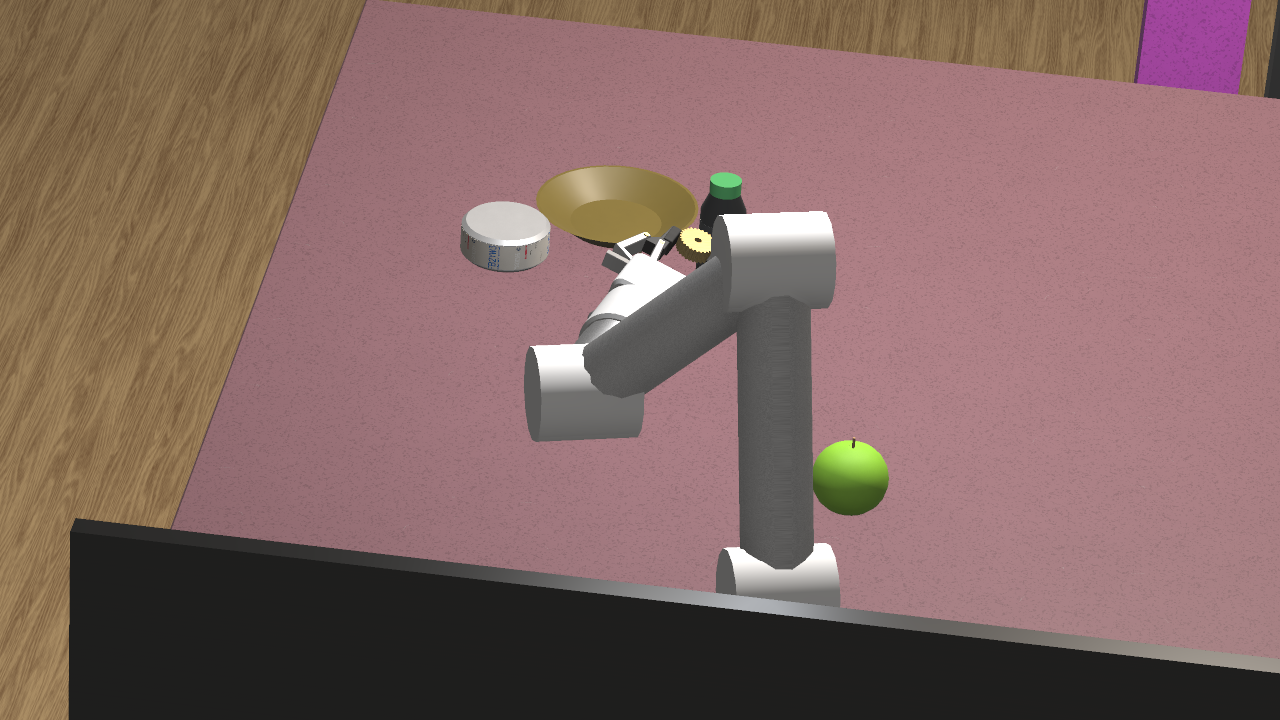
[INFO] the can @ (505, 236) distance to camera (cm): 462
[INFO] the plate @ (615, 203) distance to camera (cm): 476
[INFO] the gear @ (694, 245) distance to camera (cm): 424
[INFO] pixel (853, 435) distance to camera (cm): 442
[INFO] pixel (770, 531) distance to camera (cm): 396
